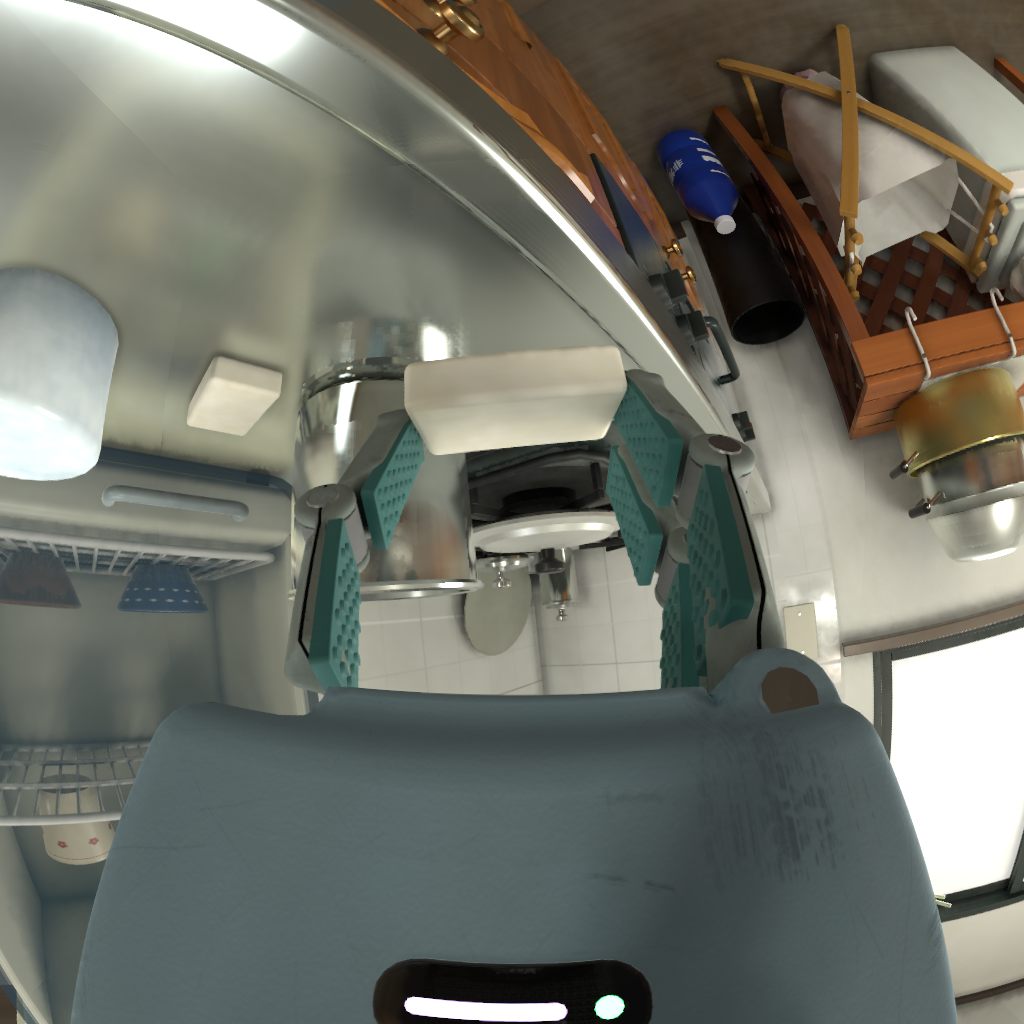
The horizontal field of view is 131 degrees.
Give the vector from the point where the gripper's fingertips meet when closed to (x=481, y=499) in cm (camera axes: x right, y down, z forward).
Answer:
(-3.4, 0.3, 34.3)

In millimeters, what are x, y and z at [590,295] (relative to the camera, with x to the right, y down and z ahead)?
(34, -93, 176)

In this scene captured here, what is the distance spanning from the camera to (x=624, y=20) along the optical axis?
459 millimetres

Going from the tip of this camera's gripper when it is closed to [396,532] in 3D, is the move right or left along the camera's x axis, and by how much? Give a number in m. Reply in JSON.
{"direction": "left", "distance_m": 0.056}

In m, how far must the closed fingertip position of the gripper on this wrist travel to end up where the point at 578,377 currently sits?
0.03

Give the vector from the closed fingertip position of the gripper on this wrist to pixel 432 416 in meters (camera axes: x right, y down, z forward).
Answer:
(-0.024, -0.011, -0.008)

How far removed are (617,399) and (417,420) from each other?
0.06 meters

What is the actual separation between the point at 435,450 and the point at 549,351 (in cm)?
5.2

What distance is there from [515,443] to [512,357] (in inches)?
1.44

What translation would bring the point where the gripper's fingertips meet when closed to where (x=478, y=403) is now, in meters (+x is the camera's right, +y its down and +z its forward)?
(-0.010, -0.013, -0.012)

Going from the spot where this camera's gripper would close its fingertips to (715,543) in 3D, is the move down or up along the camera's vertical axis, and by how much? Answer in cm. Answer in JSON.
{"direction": "down", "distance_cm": 2.1}

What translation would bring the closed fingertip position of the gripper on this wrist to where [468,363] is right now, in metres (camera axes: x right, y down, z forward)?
(-0.013, -0.025, -0.011)

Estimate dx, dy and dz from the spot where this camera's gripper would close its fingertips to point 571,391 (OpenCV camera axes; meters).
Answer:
(0.015, -0.017, -0.013)

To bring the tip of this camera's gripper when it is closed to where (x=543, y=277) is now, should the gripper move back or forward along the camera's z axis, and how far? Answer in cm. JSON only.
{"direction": "forward", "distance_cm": 3.8}

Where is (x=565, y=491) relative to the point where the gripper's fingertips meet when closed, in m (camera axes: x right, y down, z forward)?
(0.053, -0.005, 0.328)

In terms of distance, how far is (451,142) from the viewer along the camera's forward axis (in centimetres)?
9.7

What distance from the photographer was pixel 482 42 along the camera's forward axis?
0.20 metres

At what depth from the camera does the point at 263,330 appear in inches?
6.74

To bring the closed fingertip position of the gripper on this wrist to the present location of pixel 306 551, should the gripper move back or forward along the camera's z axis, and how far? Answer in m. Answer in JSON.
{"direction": "back", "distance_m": 0.041}

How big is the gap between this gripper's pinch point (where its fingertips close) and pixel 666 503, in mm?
47
